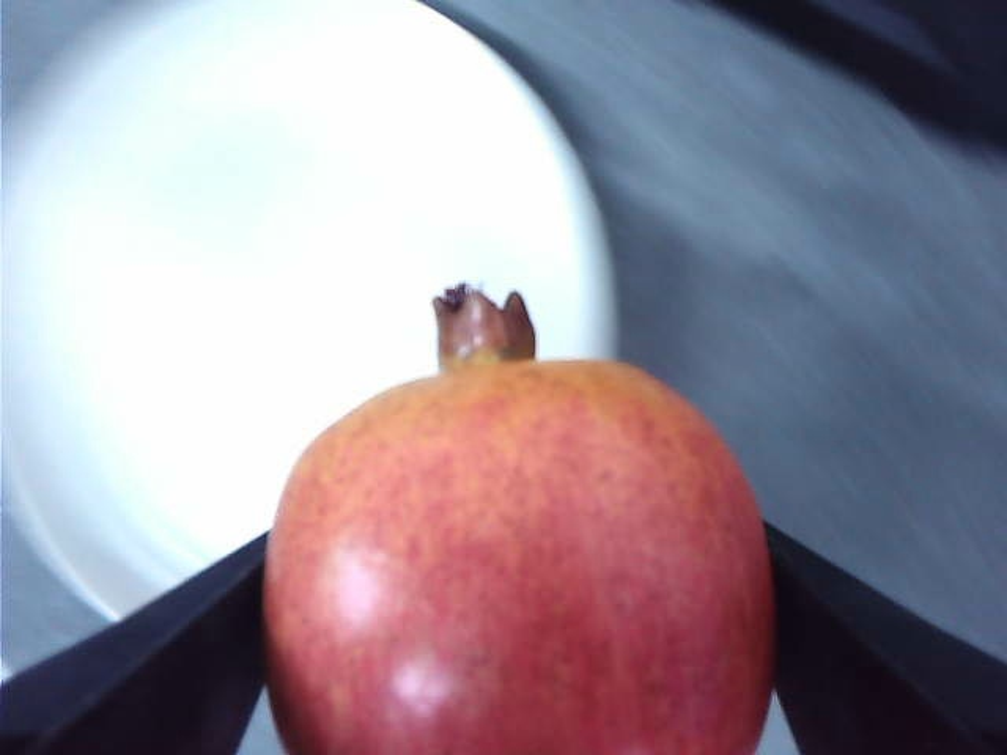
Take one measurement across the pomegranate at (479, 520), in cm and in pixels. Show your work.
Real size: about 6.6 cm
Edges: (276, 520), (760, 520)
Size in pixels = 760 - 276 = 484 px
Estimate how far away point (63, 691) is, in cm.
7.4
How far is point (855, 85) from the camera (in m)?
0.20
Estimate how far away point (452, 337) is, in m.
0.11
